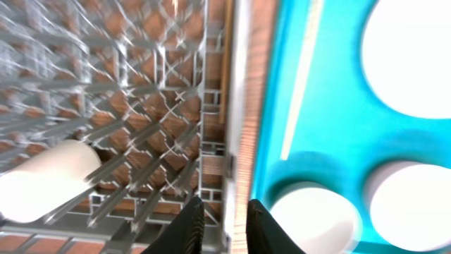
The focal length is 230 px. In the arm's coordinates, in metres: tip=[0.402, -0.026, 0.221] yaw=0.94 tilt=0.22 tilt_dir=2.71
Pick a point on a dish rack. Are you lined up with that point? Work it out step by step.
Dish rack: at (108, 61)
Spot straight below the gripper: (231, 128)
Offset right in the picture ~ -0.169 m
Offset up in the picture ~ 0.066 m
Picture right, in the arm's axes = (cos(yaw), sin(yaw)) = (cos(0.94), sin(0.94)) = (0.590, 0.808)
Picture up, in the arm's axes = (-sin(yaw), cos(yaw)) = (-0.808, 0.590)
Move = offset right * picture right + offset up * picture up = -0.169 * (0.590, 0.808) + 0.066 * (-0.808, 0.590) = (-0.153, -0.098) m
Goal = tip + move = (0.402, -0.026) + (-0.153, -0.098) = (0.249, -0.124) m
Distance to move = sqrt((-0.153)**2 + (-0.098)**2) = 0.182 m
Lined up (within 0.02 m)? 0.182 >= 0.02, so no
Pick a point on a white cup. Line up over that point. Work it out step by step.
White cup: at (46, 182)
Spot straight below the gripper: (231, 128)
Offset right in the picture ~ -0.202 m
Offset up in the picture ~ -0.066 m
Picture right, in the arm's axes = (cos(yaw), sin(yaw)) = (cos(0.94), sin(0.94)) = (0.590, 0.808)
Picture up, in the arm's axes = (-sin(yaw), cos(yaw)) = (-0.808, 0.590)
Move = offset right * picture right + offset up * picture up = -0.202 * (0.590, 0.808) + (-0.066) * (-0.808, 0.590) = (-0.066, -0.202) m
Goal = tip + move = (0.402, -0.026) + (-0.066, -0.202) = (0.336, -0.228) m
Distance to move = sqrt((-0.066)**2 + (-0.202)**2) = 0.213 m
Lined up before moving (within 0.02 m)? 0.213 >= 0.02, so no
